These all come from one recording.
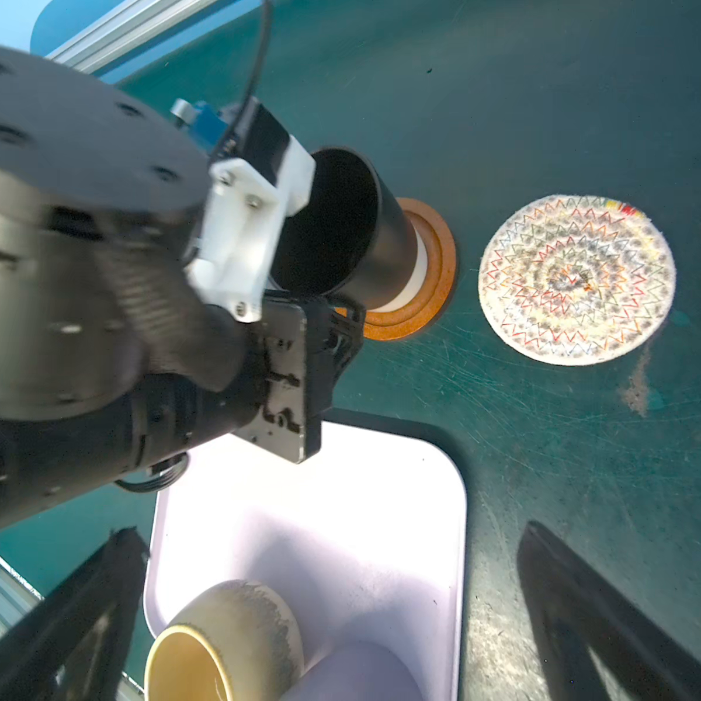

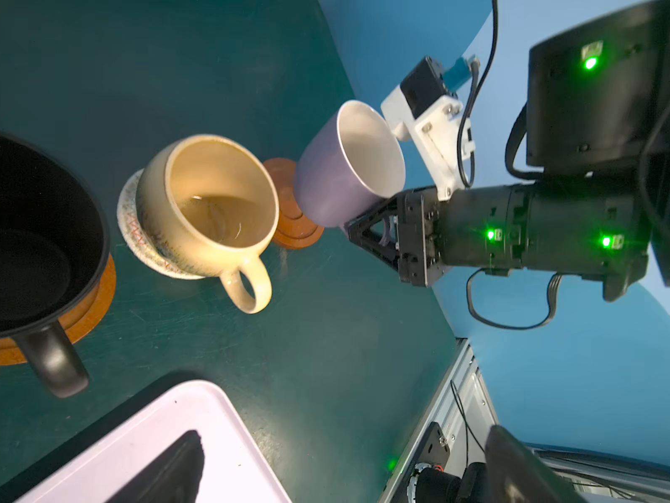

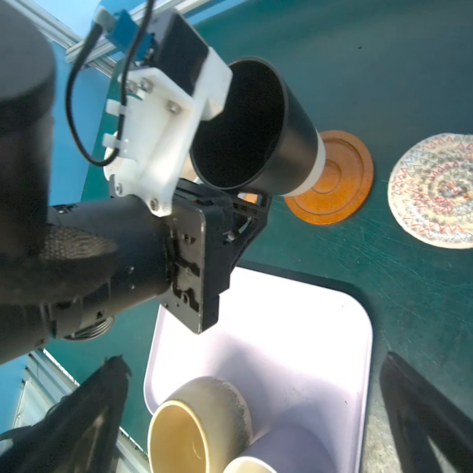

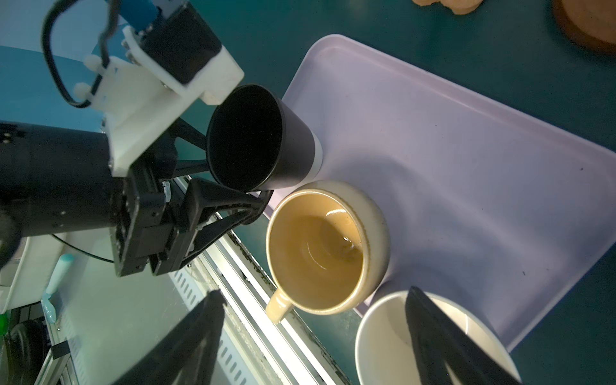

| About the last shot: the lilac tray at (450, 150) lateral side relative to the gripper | right |
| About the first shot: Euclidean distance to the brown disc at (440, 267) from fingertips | 23.8 centimeters |
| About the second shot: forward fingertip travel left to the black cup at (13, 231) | 12.4 centimeters |
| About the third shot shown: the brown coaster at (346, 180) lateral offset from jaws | right by 11.8 centimeters |
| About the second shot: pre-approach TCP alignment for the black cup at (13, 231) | left by 22.2 centimeters and up by 2.9 centimeters |
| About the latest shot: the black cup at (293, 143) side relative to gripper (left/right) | left |
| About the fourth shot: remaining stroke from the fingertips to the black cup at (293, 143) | 11.7 centimeters |
